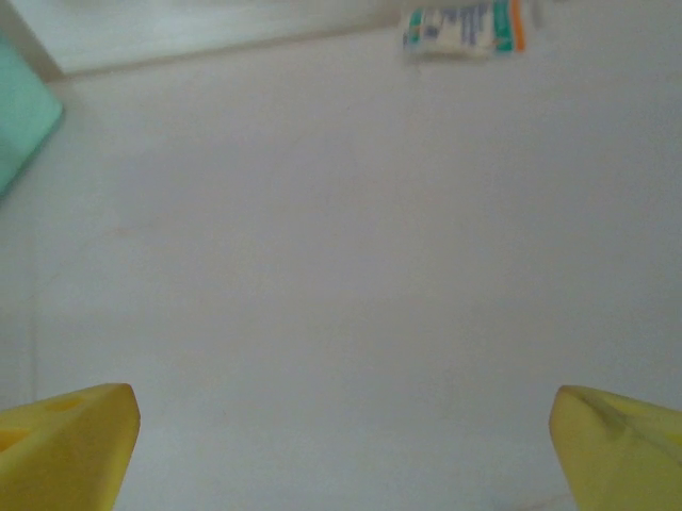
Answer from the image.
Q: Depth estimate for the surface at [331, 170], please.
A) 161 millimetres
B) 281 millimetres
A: B
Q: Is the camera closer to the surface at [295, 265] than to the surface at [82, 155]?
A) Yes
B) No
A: A
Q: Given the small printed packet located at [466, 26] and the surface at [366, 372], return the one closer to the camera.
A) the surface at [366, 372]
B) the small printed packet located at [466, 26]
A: A
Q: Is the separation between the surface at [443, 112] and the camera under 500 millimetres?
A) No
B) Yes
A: B
